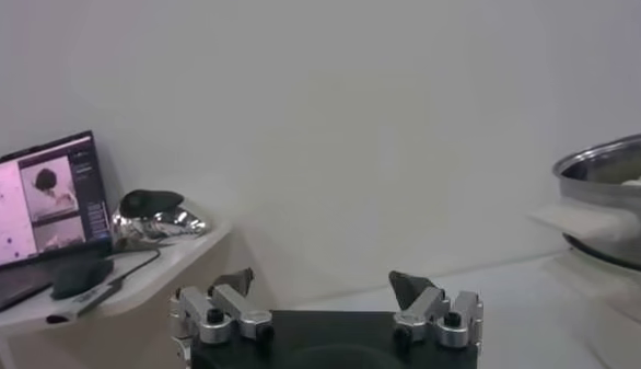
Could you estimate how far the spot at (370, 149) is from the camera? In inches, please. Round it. Roughly 27 inches from the viewpoint.
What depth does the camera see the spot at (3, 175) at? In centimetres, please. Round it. Around 77 centimetres.
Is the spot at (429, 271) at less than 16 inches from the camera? No.
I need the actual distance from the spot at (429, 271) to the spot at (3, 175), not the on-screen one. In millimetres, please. Straight line: 937 millimetres.
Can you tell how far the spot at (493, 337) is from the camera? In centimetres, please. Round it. About 50 centimetres.
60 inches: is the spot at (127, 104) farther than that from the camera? No.
